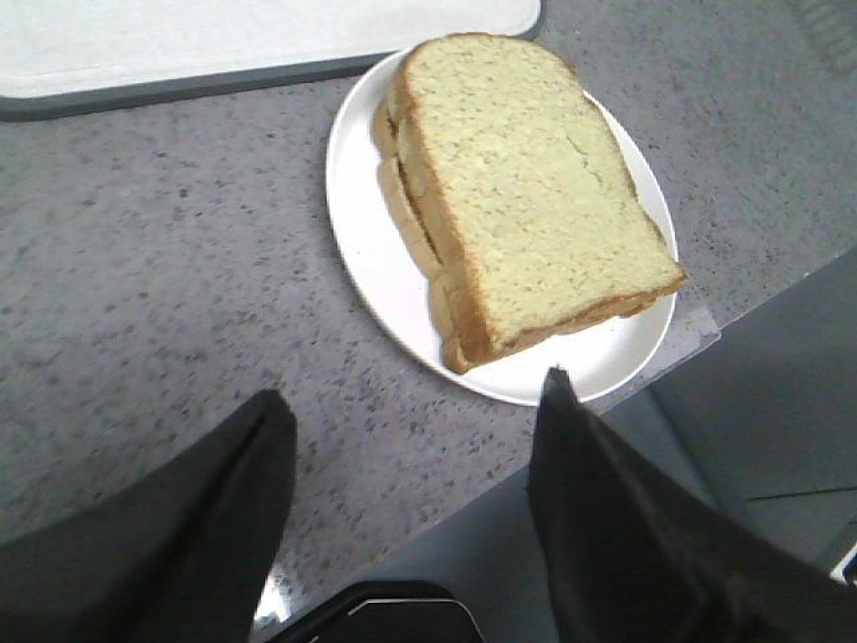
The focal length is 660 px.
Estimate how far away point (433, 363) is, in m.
0.260
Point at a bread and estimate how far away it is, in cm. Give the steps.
Position in the image: (506, 184)
Opposite edges: (462, 34), (569, 331)
Size in the image = sqrt((569 - 462)^2 + (331 - 34)^2) = 316 px
Physical size: about 14.4 cm
Depth = focal length * physical size / size in the image = 660 * 14.4 / 316 = 30.1 cm
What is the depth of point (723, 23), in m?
0.478
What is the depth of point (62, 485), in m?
0.208
